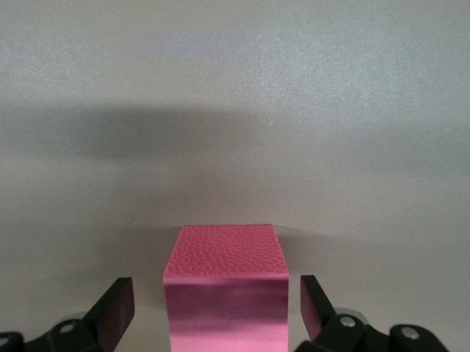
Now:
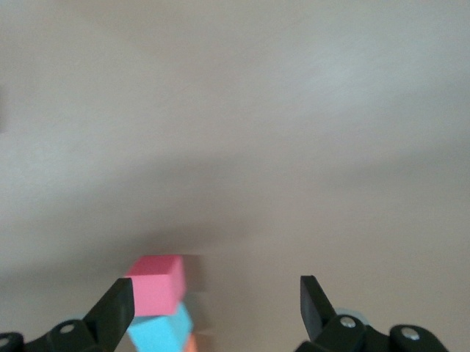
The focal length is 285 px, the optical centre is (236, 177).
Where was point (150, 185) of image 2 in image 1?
out of view
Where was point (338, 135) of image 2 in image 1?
[165, 88]
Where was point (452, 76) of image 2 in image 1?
[435, 35]
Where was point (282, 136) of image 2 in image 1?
[41, 51]
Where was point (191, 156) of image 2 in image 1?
out of view
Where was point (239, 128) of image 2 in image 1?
out of view
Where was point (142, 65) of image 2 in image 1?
out of view
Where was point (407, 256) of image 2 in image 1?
out of view
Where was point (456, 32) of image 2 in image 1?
out of view
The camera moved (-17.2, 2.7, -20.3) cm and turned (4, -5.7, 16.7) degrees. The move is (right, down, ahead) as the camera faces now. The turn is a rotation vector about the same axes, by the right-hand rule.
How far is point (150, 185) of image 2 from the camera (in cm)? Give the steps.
In image 1: out of view, so can't triangulate
Estimated depth ≈ 40.0 cm
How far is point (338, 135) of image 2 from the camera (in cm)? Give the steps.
In image 1: (165, 88)
Lens distortion: small
Corrected for the turn = (165, 88) rotated by (-4, 5.7, -16.7) degrees = (176, 130)
Disparity in x = 176 − 338 = -162 px
Pixels from centre = 176 − 236 = -60 px
Depth = (focal length × move right − pixels from centre × move ahead) / disparity = (285 × (-17.2) − (-60) × (-20.3)) / (-162) = (-4902 − 1218) / (-162) = -6120 / (-162) = 37.8 cm
